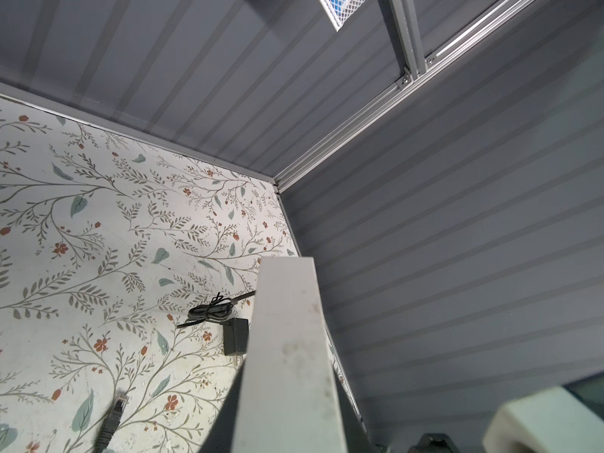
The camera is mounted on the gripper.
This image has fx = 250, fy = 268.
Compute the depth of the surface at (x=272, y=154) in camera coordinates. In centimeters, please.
71.3 centimeters
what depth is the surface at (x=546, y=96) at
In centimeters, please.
52.9 centimeters
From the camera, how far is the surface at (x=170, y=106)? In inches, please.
17.8 inches
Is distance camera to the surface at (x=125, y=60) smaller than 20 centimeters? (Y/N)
N
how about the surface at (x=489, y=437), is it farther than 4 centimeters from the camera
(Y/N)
Y
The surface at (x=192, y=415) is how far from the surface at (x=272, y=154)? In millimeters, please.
580 millimeters
